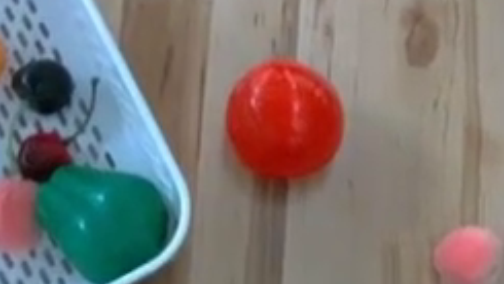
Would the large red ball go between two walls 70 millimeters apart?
yep
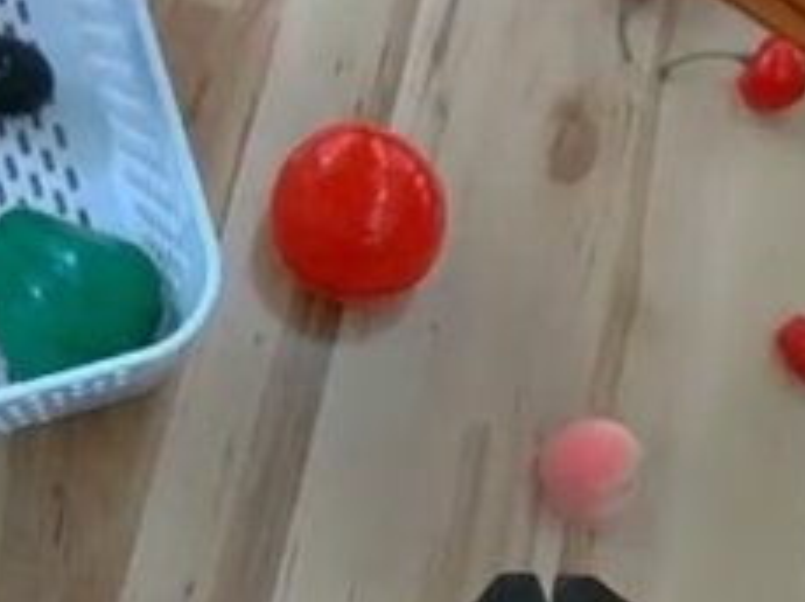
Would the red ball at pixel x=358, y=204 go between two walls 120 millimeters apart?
yep
